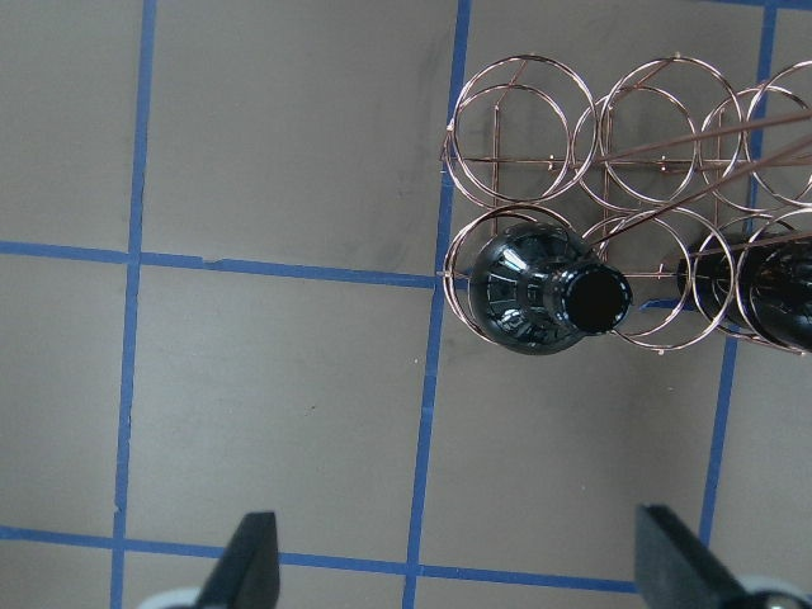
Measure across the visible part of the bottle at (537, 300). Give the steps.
True span ≈ 6.8 cm
Opposite edges: (499, 344), (587, 244)
Apparent span = √((587 - 499)² + (344 - 244)²) = 133 px
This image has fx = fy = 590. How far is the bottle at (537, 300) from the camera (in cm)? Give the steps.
Distance from the camera = focal length · true span / apparent span = 590 · 6.8 / 133 = 30.2 cm
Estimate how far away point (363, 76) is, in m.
0.455
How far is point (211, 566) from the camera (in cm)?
48.7
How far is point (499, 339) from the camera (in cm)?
31.3
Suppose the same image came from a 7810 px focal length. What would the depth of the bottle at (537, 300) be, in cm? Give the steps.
Distance from the camera = focal length · true span / apparent span = 7810 · 6.8 / 133 = 399.3 cm
